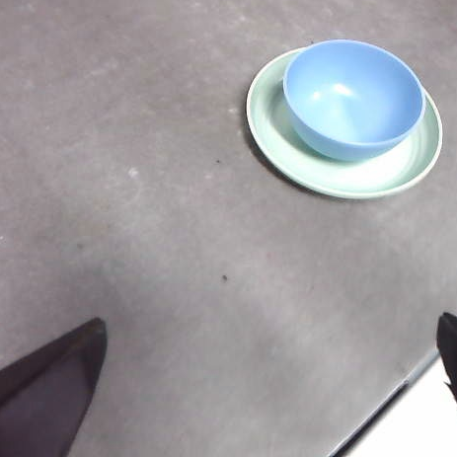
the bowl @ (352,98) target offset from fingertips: Right: 0.08 m, then up: 0.03 m, then forward: 0.40 m.
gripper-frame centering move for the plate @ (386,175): Right: 0.11 m, then down: 0.04 m.
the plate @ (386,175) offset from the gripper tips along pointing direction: 0.33 m.
